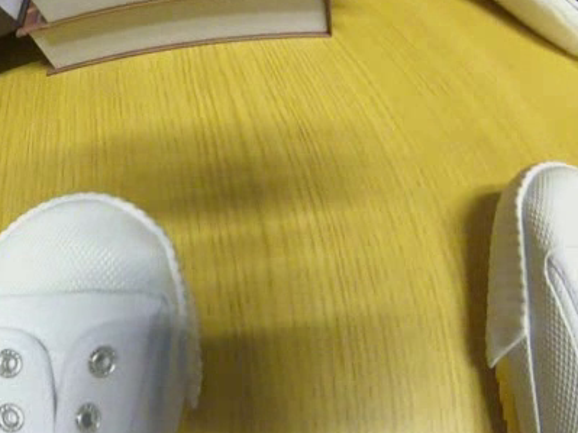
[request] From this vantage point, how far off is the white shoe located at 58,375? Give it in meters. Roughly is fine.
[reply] 0.11 metres.
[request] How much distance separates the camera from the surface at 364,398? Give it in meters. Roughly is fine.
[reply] 0.16 metres.
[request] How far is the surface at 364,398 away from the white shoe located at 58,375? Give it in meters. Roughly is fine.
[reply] 0.11 metres.
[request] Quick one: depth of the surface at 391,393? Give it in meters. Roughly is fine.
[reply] 0.16 metres.
